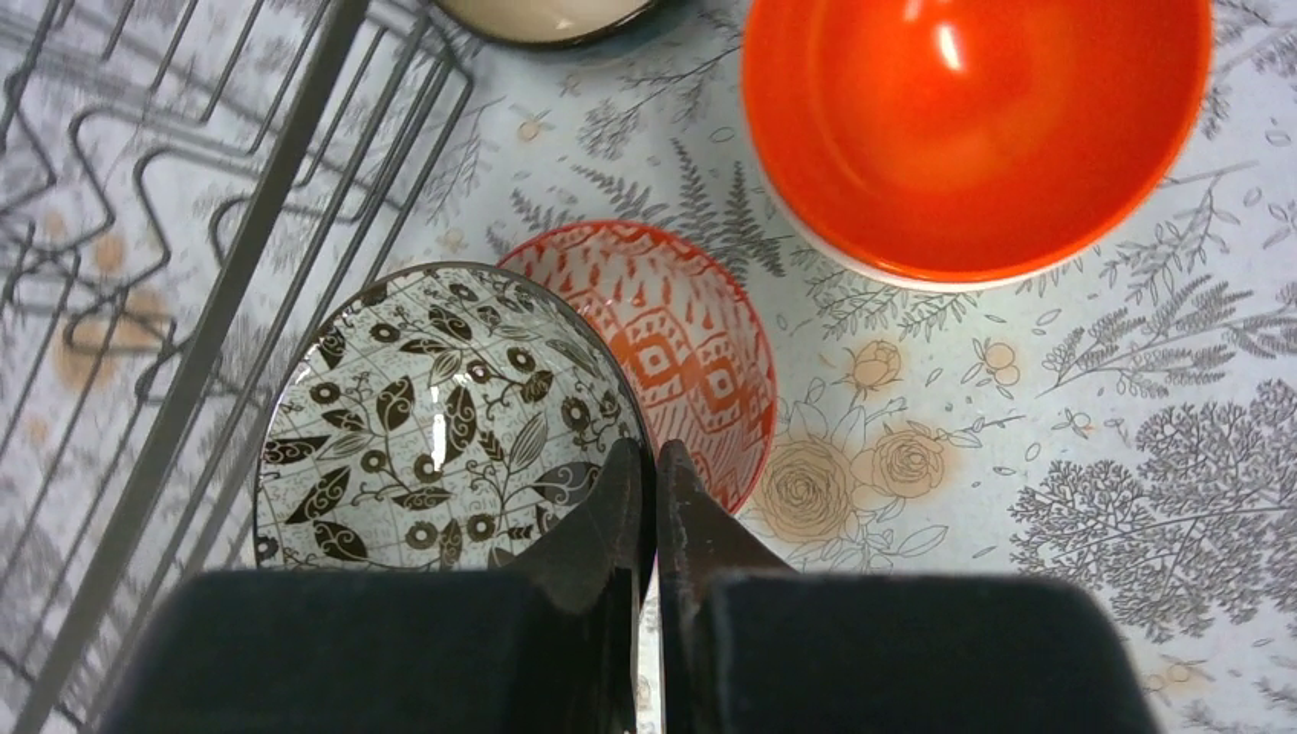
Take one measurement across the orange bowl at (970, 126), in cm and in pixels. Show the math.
Physical size ≈ 10.4 cm
Edges: (754, 145), (1181, 145)
Size in the image = 1181 − 754 = 427 px
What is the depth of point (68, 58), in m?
0.333
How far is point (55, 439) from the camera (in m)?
0.345
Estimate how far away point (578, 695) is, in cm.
5.0
